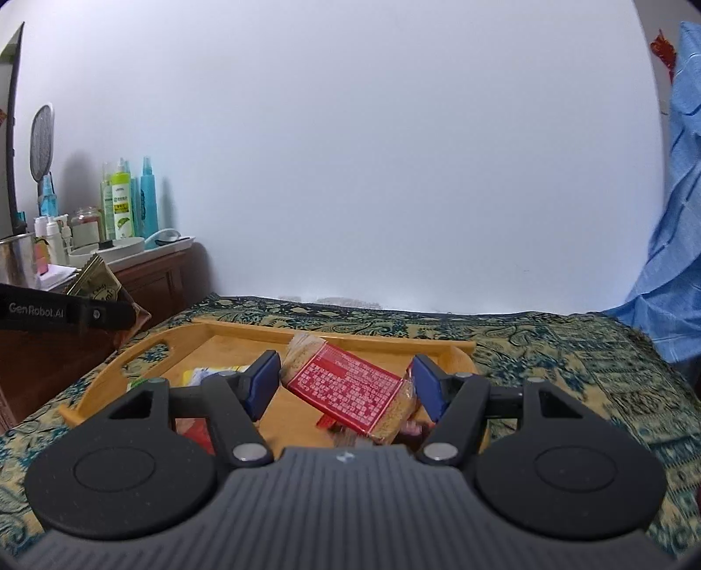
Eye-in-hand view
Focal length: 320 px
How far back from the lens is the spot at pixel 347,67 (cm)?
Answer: 50.5 cm
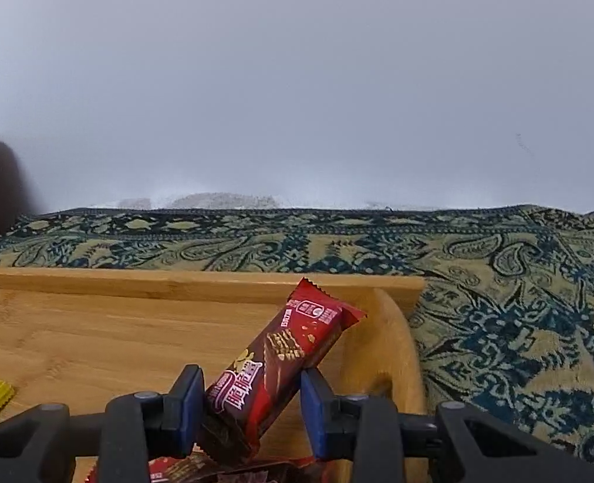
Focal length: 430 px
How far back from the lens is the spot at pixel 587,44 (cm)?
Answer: 35.8 cm
